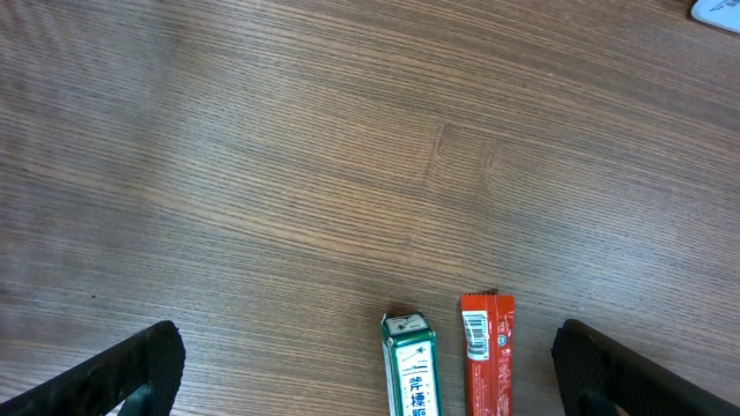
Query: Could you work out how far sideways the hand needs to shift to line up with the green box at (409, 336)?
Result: 2.4 centimetres right
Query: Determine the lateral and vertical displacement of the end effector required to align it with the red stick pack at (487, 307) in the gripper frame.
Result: 7.7 centimetres right, 9.5 centimetres down
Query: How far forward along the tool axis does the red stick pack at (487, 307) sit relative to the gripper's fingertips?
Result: Approximately 12.3 centimetres
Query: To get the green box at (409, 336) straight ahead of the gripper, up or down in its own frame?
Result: Down
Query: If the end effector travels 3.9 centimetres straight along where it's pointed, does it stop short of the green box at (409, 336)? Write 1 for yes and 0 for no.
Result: 1
